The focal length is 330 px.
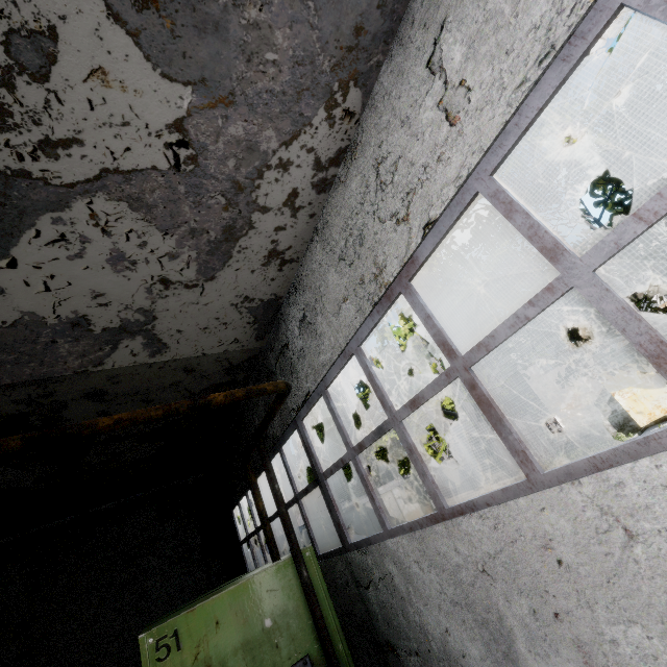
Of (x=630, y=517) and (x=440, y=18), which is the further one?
(x=440, y=18)

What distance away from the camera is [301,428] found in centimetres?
657

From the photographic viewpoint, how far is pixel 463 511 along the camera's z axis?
3.55 meters

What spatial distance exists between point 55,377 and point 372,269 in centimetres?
550

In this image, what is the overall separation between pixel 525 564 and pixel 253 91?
17.1 feet

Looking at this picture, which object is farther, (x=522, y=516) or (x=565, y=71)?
(x=522, y=516)

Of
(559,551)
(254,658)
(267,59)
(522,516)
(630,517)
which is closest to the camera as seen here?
(630,517)

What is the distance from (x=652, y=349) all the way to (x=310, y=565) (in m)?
4.35

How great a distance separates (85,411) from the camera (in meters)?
6.68

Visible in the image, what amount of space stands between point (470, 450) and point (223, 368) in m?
17.4

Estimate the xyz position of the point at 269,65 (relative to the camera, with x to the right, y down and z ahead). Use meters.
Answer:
(-0.63, -2.62, 3.25)

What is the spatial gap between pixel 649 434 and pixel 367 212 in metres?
3.39

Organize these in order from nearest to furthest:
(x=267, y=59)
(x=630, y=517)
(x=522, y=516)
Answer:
1. (x=630, y=517)
2. (x=522, y=516)
3. (x=267, y=59)

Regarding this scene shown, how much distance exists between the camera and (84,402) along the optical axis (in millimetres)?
6445

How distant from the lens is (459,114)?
302 centimetres

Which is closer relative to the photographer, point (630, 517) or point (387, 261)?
point (630, 517)

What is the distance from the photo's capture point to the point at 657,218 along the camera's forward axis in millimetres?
2064

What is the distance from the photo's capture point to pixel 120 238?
4.05 metres

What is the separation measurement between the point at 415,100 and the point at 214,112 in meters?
2.05

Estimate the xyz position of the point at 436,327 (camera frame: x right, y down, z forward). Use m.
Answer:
(1.10, -0.06, 3.56)

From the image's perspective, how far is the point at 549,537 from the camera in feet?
9.16

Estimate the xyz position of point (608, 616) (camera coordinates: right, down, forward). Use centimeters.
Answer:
(206, 212, 250)

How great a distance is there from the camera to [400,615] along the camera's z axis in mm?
4586
